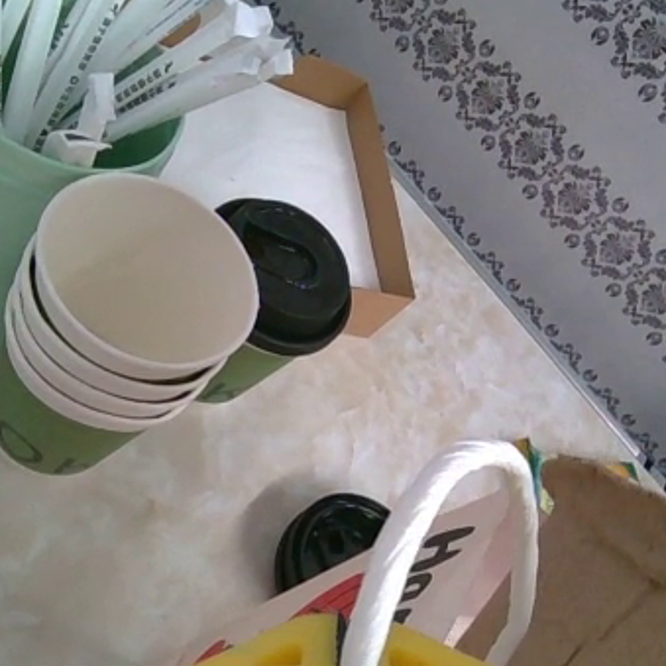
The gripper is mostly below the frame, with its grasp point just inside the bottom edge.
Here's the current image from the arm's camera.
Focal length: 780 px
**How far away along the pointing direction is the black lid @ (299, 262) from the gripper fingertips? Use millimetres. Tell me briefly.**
312 millimetres along the approach axis.

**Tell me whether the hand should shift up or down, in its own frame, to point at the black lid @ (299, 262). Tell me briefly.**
Shift down.

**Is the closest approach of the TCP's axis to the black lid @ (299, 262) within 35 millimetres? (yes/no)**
No.

